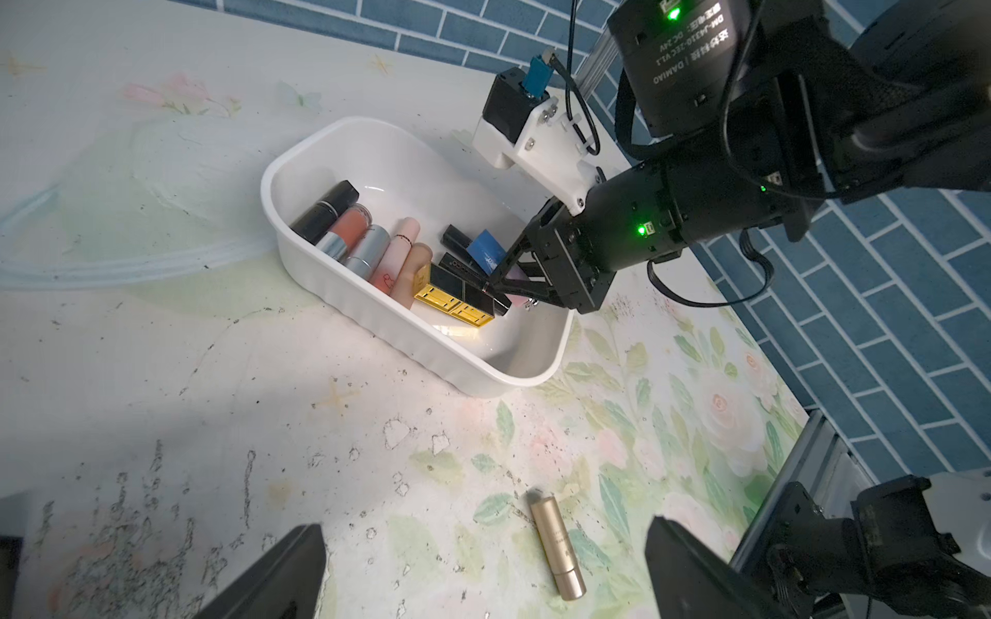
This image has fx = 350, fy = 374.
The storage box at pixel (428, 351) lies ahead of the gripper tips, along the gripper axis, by 6.5 in.
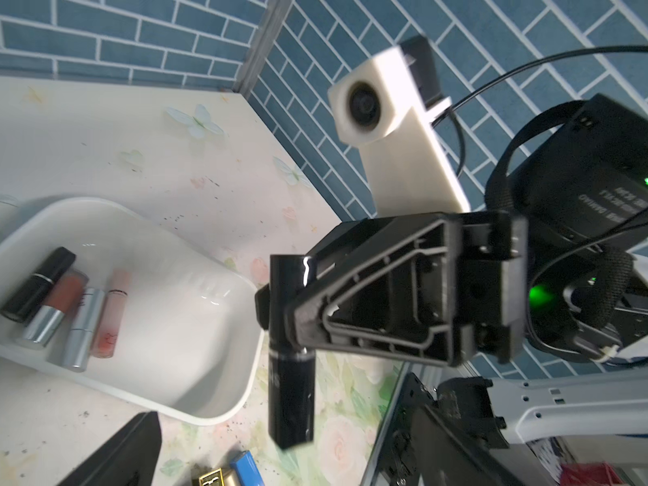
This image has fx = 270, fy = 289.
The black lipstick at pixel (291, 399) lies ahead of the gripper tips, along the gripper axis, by 0.5 in.
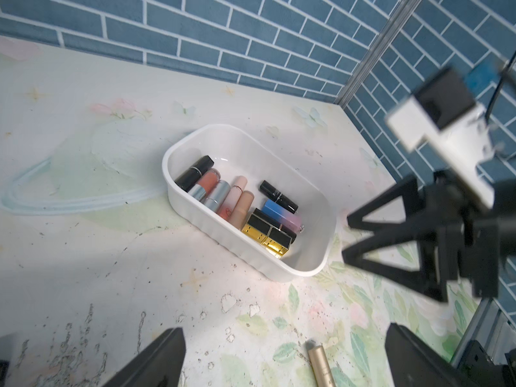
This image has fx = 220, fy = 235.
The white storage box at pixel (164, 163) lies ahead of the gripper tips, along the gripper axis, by 7.4 in.
